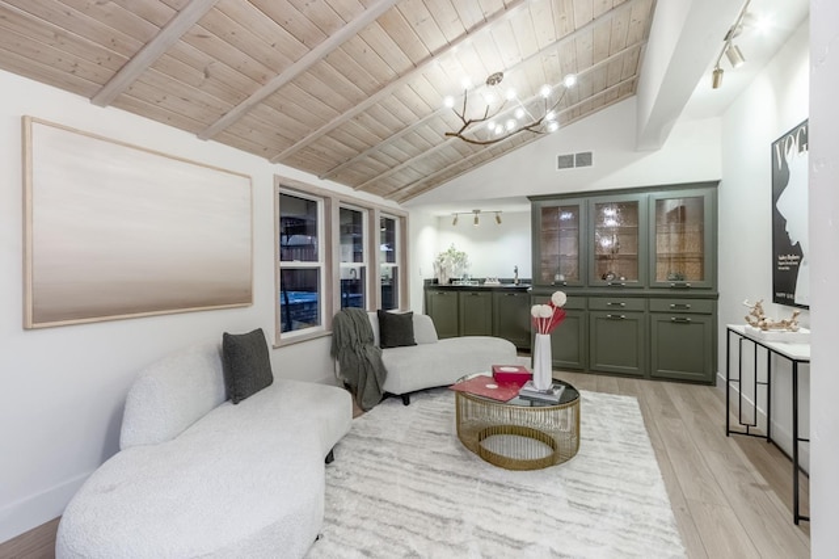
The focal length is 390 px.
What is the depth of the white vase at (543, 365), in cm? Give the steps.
Edges: (542, 333), (542, 391)
True span ≈ 37.7 cm
Span in pixels = 391 - 333 = 58 px
Depth = focal length × true span / span in pixels = 390 × 37.7 / 58 = 253.5 cm
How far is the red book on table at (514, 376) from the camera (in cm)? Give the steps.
Edges: (491, 375), (532, 376)
True span ≈ 28.5 cm
Span in pixels = √((532 - 491)² + (376 - 375)²) = 41 px
Depth = focal length × true span / span in pixels = 390 × 28.5 / 41 = 271.1 cm
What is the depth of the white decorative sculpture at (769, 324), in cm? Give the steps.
Edges: (745, 315), (799, 316)
True span ≈ 34.8 cm
Span in pixels = √((799 - 745)² + (316 - 315)²) = 54 px
Depth = focal length × true span / span in pixels = 390 × 34.8 / 54 = 251.3 cm
